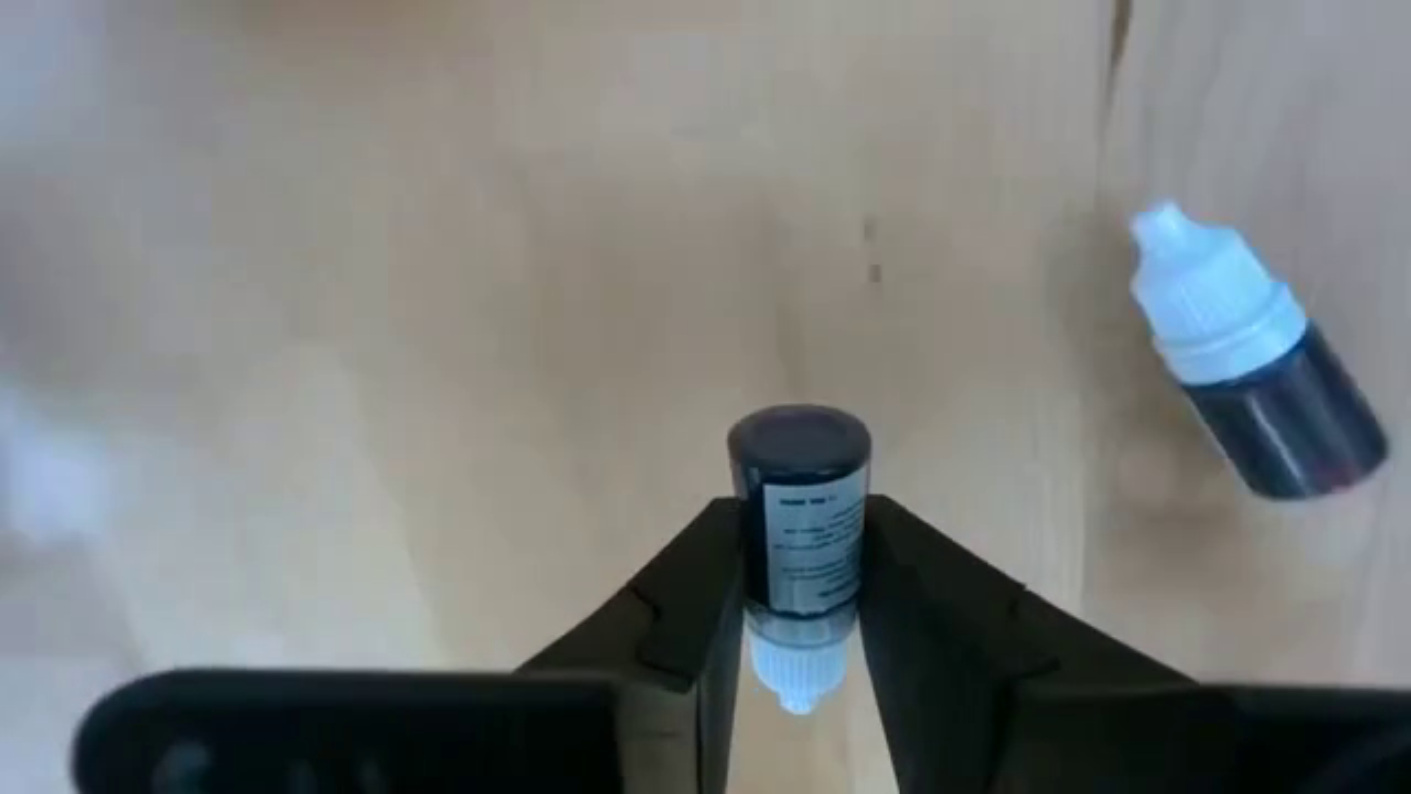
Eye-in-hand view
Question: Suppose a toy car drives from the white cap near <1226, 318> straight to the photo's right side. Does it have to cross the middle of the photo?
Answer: No

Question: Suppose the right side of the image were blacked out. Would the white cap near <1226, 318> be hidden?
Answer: Yes

